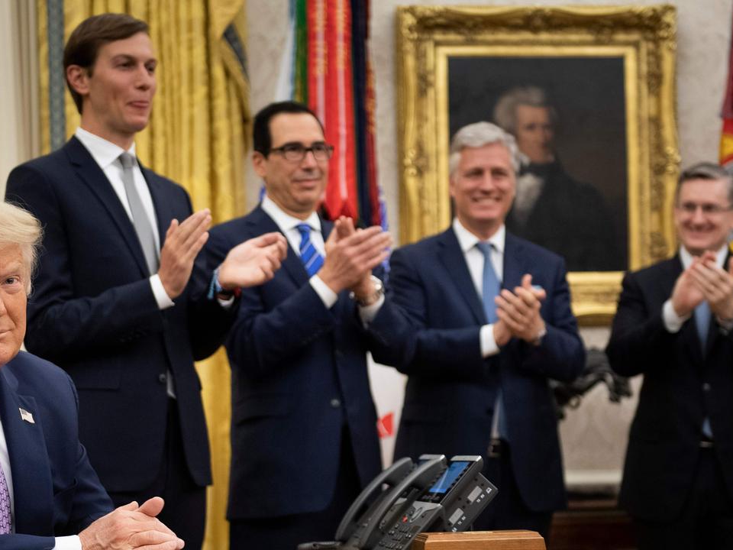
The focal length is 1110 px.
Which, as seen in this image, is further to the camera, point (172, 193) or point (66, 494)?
point (172, 193)

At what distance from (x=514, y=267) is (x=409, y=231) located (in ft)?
6.49

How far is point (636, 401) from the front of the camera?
5.90 meters

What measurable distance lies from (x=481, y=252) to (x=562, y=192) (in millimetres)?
2189

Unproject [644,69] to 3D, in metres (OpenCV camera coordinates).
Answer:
(1.46, -1.08, 5.89)

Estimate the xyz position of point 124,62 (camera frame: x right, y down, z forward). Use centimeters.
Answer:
(-69, -61, 317)

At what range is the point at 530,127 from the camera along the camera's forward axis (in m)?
5.84

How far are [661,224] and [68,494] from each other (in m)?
4.31

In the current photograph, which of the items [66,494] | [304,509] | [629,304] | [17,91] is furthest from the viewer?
[17,91]

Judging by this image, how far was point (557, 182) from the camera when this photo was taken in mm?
5834

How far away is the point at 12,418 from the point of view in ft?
6.69

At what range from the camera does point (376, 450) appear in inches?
131

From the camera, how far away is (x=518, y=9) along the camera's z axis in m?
5.79

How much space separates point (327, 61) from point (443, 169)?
106 centimetres

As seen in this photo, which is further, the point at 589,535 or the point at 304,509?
the point at 589,535

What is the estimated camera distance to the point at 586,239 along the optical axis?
229 inches

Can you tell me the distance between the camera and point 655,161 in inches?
231

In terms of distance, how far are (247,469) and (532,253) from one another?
1.26 m

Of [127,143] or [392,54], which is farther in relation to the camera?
[392,54]

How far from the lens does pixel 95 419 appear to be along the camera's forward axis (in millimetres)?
2830

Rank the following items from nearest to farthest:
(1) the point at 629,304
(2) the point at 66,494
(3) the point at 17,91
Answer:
1. (2) the point at 66,494
2. (1) the point at 629,304
3. (3) the point at 17,91

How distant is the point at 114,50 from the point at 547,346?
1578mm

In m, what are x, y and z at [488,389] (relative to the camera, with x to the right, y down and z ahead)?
(0.38, 0.36, 3.49)
